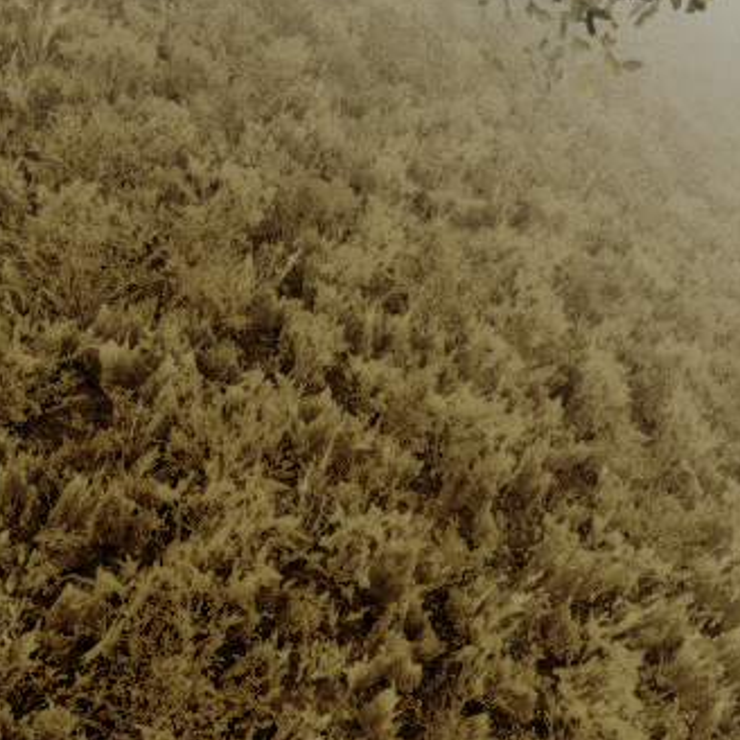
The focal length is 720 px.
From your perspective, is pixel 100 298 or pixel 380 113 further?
pixel 380 113

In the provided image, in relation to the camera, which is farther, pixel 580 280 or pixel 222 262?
pixel 580 280

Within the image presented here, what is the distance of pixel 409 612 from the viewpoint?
3.54 m

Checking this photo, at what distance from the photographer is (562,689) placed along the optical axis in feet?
10.3

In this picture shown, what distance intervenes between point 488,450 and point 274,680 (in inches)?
61.4

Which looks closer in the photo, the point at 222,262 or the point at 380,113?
the point at 222,262

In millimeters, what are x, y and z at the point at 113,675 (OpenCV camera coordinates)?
(-891, 1092, 2927)

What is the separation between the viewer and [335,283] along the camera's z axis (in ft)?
16.6

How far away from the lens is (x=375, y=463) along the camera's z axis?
13.6 ft

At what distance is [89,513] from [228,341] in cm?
118

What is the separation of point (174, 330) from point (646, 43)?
51.8ft

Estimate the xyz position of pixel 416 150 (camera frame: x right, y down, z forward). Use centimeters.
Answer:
(46, -209, 671)

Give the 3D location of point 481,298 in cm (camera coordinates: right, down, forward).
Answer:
(87, -55, 539)

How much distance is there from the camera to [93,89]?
17.5 ft

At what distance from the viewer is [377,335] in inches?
191

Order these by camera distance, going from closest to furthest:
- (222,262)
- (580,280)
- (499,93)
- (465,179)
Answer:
(222,262)
(580,280)
(465,179)
(499,93)

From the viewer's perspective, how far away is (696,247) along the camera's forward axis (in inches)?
314

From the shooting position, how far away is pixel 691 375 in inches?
218

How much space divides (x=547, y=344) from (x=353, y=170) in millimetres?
2452

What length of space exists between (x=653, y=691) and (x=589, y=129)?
7930 mm

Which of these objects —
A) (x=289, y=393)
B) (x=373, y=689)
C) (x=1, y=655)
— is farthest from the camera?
(x=289, y=393)

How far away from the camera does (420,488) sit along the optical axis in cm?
427

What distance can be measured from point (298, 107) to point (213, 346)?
361cm
